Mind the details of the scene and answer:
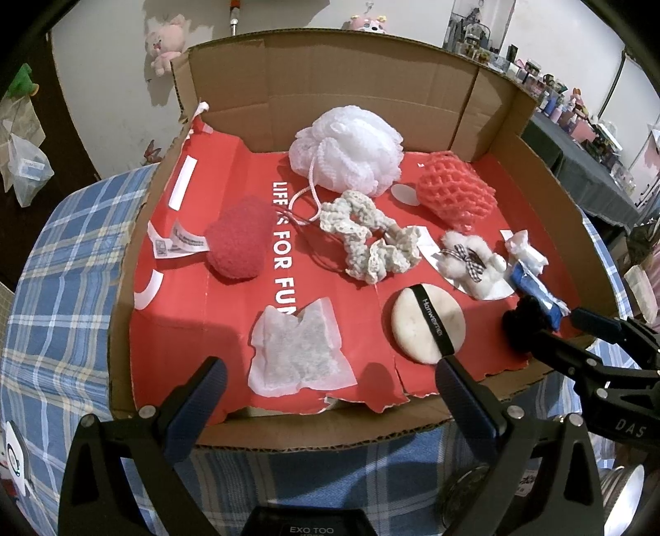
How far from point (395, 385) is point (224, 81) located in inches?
11.05

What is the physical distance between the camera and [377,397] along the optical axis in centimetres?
12.8

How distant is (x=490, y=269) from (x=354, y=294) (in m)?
0.116

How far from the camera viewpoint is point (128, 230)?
187 mm

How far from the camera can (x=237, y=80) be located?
0.527 feet

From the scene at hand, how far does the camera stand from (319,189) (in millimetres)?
209

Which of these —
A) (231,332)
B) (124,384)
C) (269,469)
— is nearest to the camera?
(124,384)

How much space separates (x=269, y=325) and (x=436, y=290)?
0.112 metres

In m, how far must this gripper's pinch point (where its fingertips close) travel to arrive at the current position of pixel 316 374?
0.018

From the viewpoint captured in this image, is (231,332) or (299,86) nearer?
(231,332)

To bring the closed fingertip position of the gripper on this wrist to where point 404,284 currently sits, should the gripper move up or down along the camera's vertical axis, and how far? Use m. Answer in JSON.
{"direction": "up", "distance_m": 0.036}

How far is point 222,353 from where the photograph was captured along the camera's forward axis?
0.452ft

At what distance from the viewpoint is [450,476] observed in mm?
118

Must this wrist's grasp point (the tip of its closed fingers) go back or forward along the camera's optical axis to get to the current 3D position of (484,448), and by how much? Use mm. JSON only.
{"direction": "back", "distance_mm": 73}

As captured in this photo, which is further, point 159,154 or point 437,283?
point 159,154

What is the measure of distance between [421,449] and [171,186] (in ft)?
0.799

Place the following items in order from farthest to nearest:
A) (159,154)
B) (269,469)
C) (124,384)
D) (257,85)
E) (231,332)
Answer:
1. (159,154)
2. (257,85)
3. (231,332)
4. (269,469)
5. (124,384)

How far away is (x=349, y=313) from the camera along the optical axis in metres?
0.164

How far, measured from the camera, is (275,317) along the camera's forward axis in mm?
143

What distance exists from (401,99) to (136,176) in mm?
323

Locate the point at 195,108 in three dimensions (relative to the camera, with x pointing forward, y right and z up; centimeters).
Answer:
(16.2, -12.2, 16.0)

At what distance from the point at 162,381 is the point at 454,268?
20.6cm

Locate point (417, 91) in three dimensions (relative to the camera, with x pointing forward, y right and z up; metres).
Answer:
(0.190, 0.088, 0.199)

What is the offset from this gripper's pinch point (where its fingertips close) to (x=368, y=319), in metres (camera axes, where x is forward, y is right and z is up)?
(0.032, 0.025, 0.013)

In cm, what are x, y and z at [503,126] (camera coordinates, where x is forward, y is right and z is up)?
(21.4, 21.8, 20.1)

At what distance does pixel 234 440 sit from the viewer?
0.095 m
